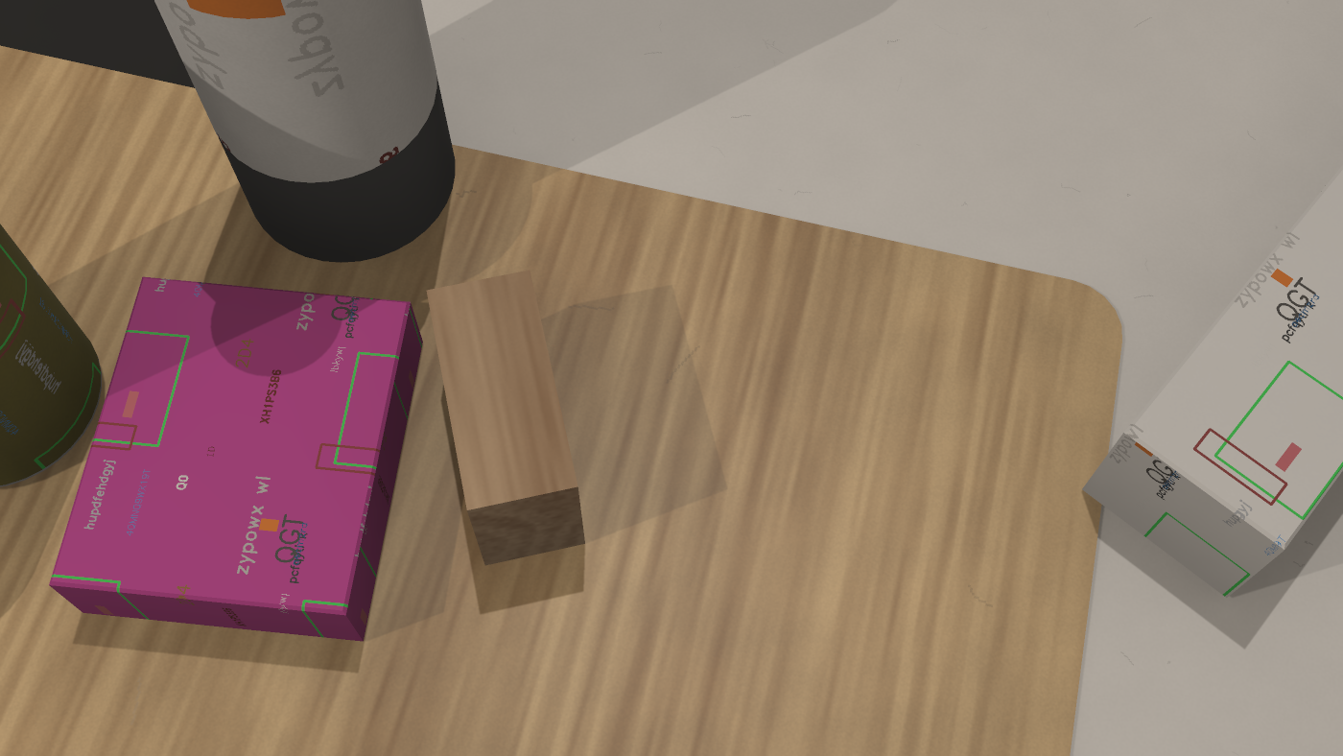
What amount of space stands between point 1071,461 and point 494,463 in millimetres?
153

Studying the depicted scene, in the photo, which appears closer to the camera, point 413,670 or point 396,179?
point 413,670

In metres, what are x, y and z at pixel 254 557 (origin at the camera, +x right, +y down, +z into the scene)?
(-0.098, 0.042, 0.337)

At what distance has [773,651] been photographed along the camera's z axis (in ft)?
1.16

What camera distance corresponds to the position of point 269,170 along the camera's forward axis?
0.36m

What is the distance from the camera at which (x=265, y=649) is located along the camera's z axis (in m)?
0.35

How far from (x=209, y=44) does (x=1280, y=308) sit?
0.862 feet

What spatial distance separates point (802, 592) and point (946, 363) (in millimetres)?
77

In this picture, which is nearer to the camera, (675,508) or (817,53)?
(675,508)

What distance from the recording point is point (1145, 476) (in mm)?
346

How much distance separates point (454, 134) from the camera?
421 millimetres

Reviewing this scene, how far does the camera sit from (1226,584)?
13.97 inches

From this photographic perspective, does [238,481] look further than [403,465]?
No

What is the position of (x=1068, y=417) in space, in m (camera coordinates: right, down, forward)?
(0.106, 0.011, 0.382)

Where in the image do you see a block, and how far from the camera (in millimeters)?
(506, 417), 337 millimeters

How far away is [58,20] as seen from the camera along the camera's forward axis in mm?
838

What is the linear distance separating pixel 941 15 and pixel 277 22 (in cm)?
21.8

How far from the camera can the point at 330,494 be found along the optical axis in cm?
34.4
